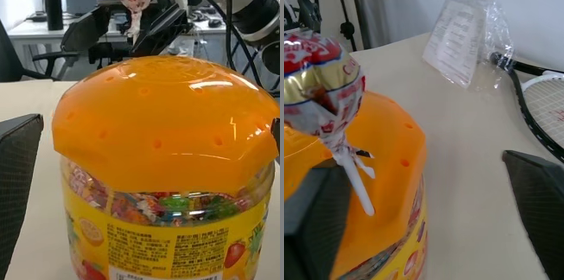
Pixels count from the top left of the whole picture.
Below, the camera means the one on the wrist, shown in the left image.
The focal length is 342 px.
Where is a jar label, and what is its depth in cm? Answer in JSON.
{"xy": [162, 263], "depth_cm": 17.1}
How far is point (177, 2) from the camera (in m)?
0.331
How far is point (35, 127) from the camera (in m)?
0.095
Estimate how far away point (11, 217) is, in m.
0.075
